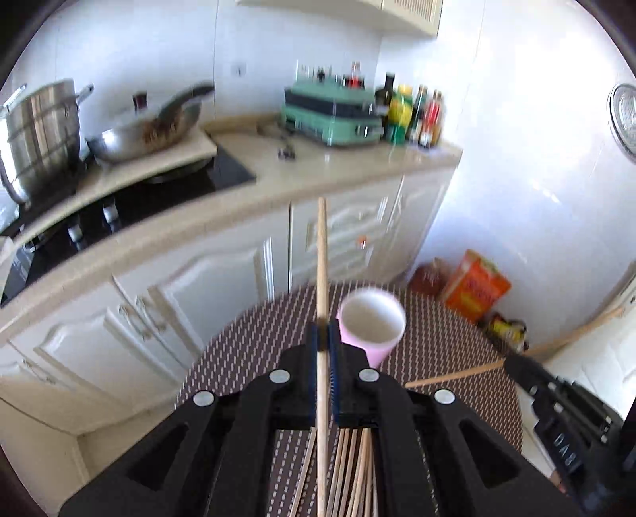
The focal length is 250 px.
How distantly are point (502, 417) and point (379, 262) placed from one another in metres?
0.842

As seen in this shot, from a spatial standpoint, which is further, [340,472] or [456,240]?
[456,240]

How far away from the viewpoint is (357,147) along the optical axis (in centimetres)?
76.3

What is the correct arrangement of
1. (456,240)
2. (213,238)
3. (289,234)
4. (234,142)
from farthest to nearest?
(456,240), (234,142), (289,234), (213,238)

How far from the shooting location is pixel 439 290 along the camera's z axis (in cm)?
120.8

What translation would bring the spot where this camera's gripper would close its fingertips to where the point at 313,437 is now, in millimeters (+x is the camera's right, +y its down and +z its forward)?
(-10, 204, 155)

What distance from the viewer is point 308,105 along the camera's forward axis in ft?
2.180

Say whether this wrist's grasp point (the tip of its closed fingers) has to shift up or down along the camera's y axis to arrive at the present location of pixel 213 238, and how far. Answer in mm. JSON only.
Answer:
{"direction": "up", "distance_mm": 97}

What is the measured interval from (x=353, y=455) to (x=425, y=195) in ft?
3.098

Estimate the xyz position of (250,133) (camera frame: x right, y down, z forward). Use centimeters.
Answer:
(-25.4, -48.9, 77.6)

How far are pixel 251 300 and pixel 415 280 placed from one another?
93.3cm

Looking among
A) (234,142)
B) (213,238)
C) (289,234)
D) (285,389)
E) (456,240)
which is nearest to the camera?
(285,389)

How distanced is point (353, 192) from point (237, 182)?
310 millimetres

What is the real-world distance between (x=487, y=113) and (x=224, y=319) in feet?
4.180

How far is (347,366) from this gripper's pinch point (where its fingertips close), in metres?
0.047

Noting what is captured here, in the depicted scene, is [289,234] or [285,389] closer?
[285,389]

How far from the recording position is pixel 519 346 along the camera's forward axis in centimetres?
81.2

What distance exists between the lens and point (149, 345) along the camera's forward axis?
56.0cm

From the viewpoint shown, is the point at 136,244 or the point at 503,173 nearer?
the point at 136,244

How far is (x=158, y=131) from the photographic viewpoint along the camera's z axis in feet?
1.247

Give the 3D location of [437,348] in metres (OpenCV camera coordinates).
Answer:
(0.218, 0.150, 0.402)

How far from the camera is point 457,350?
0.398 m

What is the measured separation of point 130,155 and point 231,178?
27.0 centimetres

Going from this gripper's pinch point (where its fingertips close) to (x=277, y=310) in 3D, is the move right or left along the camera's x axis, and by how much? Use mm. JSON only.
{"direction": "left", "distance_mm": 76}

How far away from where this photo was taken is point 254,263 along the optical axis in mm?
621

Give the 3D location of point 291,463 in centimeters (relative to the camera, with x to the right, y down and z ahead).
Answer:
(-3.9, 27.1, 25.9)

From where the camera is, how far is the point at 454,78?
0.715 meters
